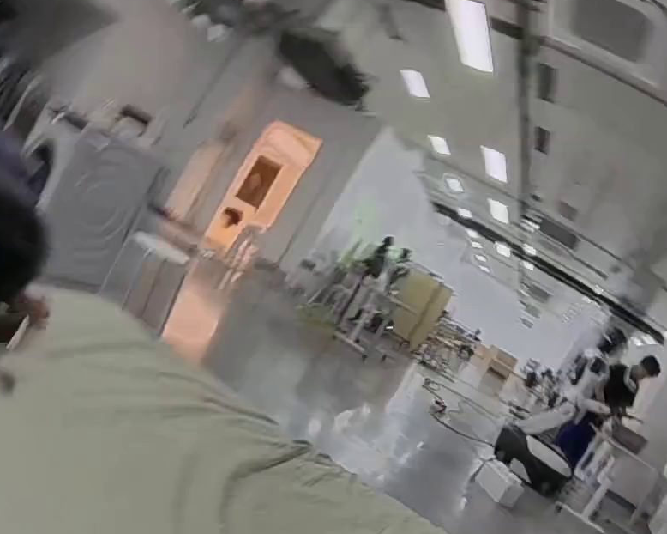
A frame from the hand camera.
closer one (the spot at pixel (341, 38), the spot at pixel (270, 94))	the spot at pixel (341, 38)
depth of the spot at pixel (50, 139)	2.32 m
direct distance the spot at pixel (251, 12)–the spot at pixel (270, 94)	1.42 m
sensor-to-spot at pixel (445, 319) distance	6.98 m
the spot at pixel (445, 319) distance from the spot at pixel (50, 139)	5.80 m
depth to the spot at pixel (421, 221)	7.28 m
